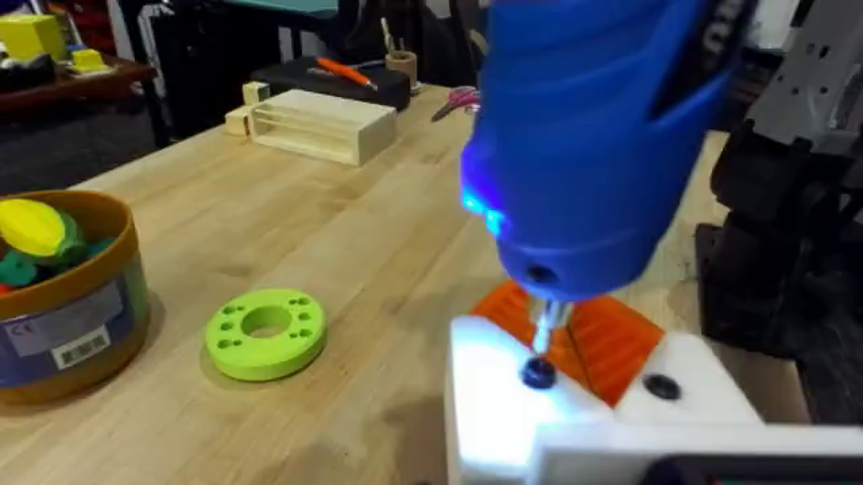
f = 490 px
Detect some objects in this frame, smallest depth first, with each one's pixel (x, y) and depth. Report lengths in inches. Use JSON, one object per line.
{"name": "blue electric screwdriver", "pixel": [595, 116], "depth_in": 3.2}
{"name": "brown plastic bucket", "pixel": [70, 332], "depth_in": 12.0}
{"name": "yellow toy vegetable", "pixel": [42, 232], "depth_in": 12.4}
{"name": "lime green plastic ring", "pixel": [262, 334], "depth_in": 15.3}
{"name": "small wooden block", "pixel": [351, 132], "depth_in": 25.7}
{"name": "small wooden block", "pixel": [236, 121], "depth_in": 29.1}
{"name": "small wooden block", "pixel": [255, 92], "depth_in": 29.9}
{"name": "black case", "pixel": [394, 86], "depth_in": 32.1}
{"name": "orange pen", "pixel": [331, 65], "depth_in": 33.1}
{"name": "brown cup", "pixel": [406, 62], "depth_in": 35.6}
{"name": "pink scissors", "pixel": [460, 96], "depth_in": 37.1}
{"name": "yellow box", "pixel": [24, 37], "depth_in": 50.5}

